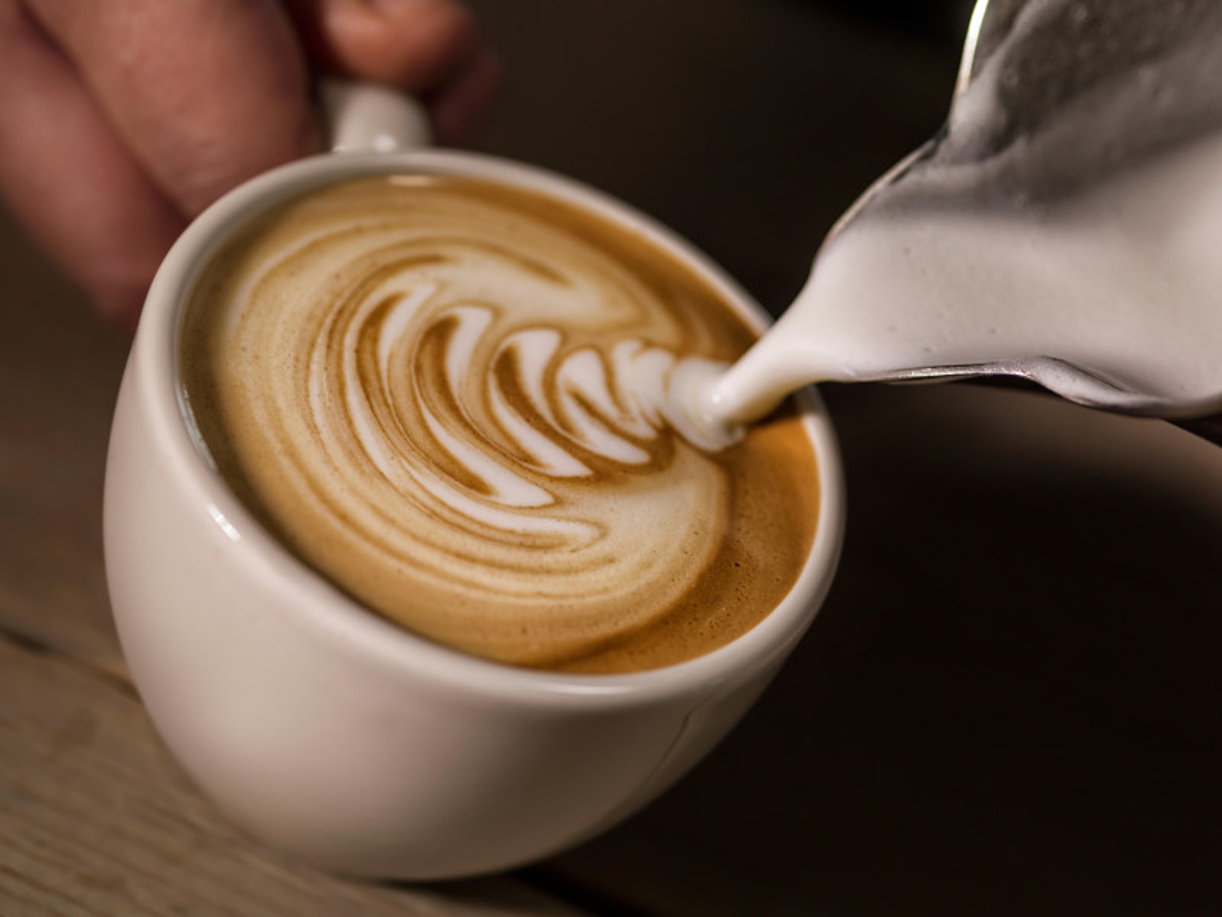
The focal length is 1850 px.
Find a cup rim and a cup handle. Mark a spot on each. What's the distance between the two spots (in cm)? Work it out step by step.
Cup rim: at (339, 601), depth ≈ 20.8 cm
Cup handle: at (371, 118), depth ≈ 30.3 cm
Offset in the image plane ≈ 7.2 cm
Depth offset = 30.3 - 20.8 = 9.5 cm
Distance = √(offset in the image plane² + depth offset²) = √(7.2² + 9.5²) = 11.9 cm
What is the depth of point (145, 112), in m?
0.30
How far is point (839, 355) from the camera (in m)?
0.25
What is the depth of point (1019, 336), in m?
0.26
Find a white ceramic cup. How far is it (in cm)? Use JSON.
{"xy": [362, 679], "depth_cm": 20.9}
